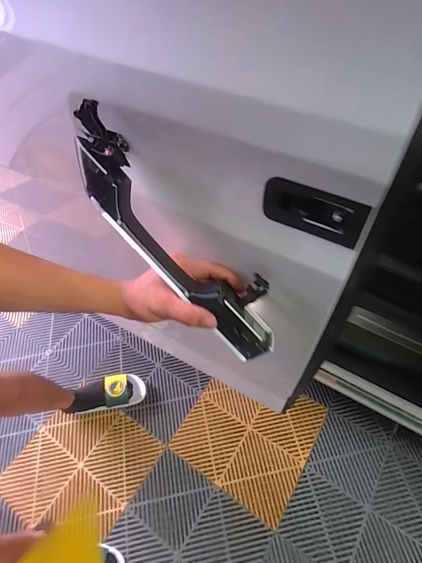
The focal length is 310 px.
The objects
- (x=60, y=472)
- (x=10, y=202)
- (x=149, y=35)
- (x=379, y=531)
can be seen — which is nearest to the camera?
(x=149, y=35)

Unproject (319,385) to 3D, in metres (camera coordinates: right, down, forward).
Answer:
(0.380, 0.364, 1.100)

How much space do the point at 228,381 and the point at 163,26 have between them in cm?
73.9

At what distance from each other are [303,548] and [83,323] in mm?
1069

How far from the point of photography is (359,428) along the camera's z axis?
1021 mm

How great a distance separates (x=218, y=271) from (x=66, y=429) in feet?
3.394

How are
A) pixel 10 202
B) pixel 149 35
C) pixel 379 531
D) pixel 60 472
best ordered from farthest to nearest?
pixel 10 202 → pixel 60 472 → pixel 379 531 → pixel 149 35

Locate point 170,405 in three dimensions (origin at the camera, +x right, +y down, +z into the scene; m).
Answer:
(-0.145, 0.441, 1.112)

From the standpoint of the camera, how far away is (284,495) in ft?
3.068

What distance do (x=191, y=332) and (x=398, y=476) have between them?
78.0 cm

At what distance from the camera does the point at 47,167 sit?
82.9 centimetres

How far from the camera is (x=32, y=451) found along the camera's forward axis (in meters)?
1.054

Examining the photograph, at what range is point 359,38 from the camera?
413mm

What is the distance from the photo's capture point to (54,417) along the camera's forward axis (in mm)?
1096

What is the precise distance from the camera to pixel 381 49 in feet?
1.379

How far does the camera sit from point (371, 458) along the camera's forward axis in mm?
975

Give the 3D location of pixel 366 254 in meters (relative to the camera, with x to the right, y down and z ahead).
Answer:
(0.424, -0.075, 0.855)

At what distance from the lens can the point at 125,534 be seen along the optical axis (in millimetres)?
900

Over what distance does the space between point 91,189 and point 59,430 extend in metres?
1.068

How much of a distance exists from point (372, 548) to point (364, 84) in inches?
44.03

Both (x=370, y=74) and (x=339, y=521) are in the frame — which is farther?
(x=339, y=521)

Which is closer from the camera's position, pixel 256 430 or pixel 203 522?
pixel 203 522

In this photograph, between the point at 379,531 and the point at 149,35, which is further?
the point at 379,531
